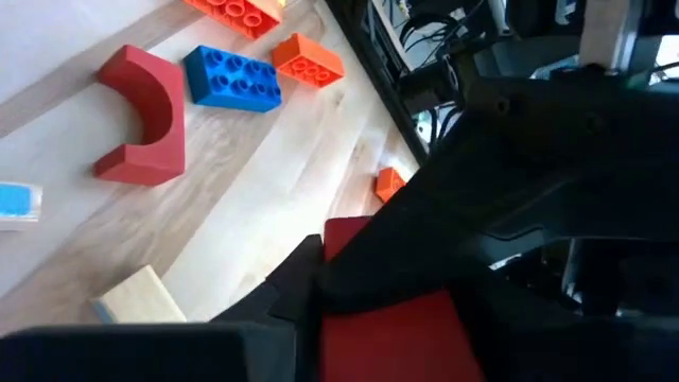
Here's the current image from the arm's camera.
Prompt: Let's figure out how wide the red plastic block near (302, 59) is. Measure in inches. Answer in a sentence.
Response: The red plastic block near (302, 59) has a width of 1.4 inches.

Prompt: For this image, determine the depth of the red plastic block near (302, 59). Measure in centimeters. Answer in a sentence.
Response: Looking through the camera, the red plastic block near (302, 59) is about 29.7 centimeters away.

